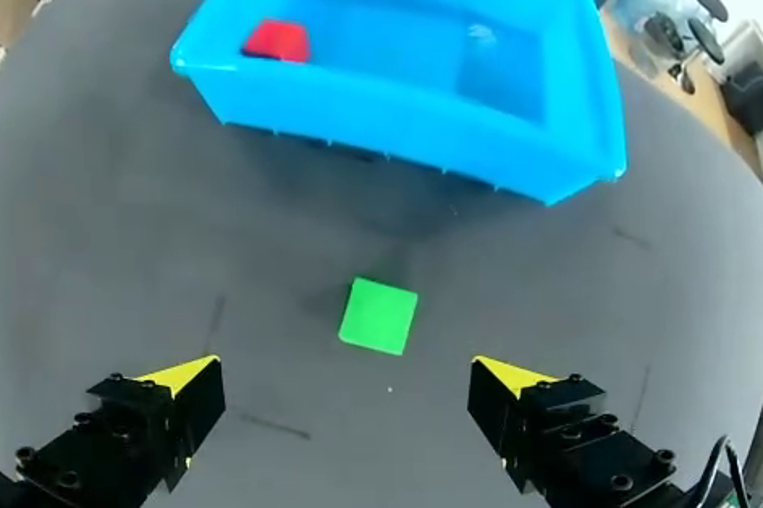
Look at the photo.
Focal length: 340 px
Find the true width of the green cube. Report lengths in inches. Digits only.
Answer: 1.2
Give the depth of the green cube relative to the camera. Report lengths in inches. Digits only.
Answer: 6.0
